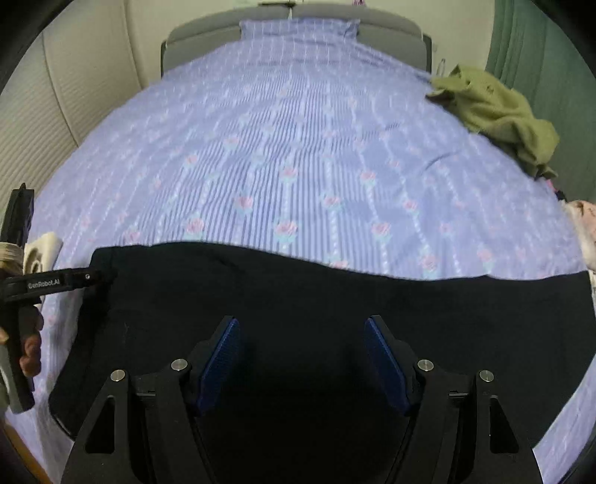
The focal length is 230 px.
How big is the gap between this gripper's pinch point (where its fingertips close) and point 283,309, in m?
0.05

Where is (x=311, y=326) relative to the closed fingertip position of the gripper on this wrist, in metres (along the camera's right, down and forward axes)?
(0.006, 0.018, 0.041)

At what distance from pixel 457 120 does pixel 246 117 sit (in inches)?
22.96

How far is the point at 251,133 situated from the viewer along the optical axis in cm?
33.6

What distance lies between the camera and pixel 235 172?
0.28 meters

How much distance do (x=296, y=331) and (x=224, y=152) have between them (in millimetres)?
279

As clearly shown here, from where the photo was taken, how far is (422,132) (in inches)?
14.65

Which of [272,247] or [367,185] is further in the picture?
[367,185]

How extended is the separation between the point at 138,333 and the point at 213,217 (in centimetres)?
14.8

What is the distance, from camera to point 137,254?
7.66 inches

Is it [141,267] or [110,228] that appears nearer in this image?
[141,267]

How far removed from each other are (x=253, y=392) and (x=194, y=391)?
96mm

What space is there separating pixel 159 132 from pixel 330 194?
1.349 feet

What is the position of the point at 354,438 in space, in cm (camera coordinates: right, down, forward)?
(3.8, 13.2, 12.5)

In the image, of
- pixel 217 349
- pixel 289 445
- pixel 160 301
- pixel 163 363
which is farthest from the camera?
pixel 160 301

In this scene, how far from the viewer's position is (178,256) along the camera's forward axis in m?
0.19

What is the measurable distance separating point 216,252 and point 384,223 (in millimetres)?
178

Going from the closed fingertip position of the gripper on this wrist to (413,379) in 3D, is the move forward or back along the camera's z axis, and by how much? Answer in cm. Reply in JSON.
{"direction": "back", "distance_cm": 6.0}

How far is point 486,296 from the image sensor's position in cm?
18.8

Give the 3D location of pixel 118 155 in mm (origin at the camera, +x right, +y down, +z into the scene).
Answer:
(-406, -221, 348)

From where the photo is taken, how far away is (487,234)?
0.798 ft

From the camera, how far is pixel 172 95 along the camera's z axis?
0.55 metres

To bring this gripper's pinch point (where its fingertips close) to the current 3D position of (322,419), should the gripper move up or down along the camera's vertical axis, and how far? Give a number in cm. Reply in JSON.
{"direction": "down", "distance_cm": 8.1}

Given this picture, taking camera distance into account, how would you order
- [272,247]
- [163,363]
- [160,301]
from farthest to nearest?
[272,247], [160,301], [163,363]

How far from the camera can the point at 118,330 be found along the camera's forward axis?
157mm

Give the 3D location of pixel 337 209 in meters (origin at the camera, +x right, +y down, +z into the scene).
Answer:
(0.039, -0.052, 0.253)
